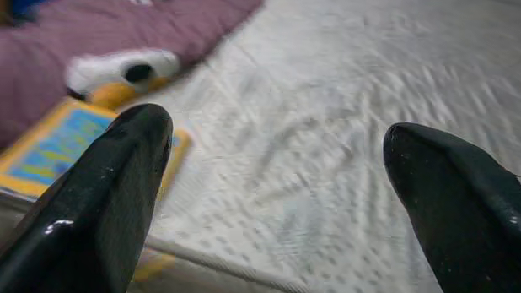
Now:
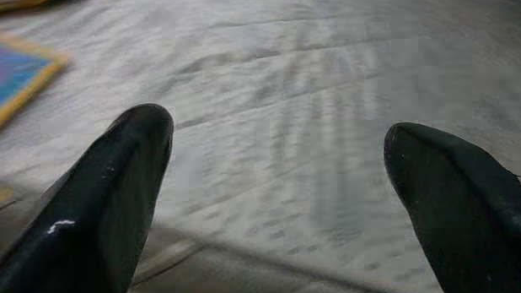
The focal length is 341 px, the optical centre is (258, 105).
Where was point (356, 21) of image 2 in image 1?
[425, 68]
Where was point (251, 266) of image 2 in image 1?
out of view
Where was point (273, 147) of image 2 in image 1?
[366, 210]
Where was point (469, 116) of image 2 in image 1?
out of view
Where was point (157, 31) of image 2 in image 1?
[252, 100]
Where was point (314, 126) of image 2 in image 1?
hidden
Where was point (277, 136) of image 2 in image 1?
[368, 199]
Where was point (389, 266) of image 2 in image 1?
out of view
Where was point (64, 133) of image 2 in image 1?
[202, 203]
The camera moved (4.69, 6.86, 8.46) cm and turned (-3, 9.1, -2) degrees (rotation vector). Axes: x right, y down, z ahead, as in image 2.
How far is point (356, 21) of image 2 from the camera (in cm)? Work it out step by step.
Match in image 1: (425, 68)
Lens distortion: small
With the camera's turn undone = (425, 68) rotated by (3, -9.1, 2) degrees = (364, 57)
Parallax in y = 57 - 21 = 36 px
Pixels from centre = 57 - 105 = -48 px
Depth = (focal length × move down - pixels from centre × move ahead) / parallax = (341 × 6.86 - (-48) × 8.46) / 36 = (2339.26 - (-406.08)) / 36 = 2745.34 / 36 = 76.3 cm
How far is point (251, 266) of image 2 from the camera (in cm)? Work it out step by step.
Match in image 1: out of view, so can't triangulate
Depth by eye ≈ 27.3 cm
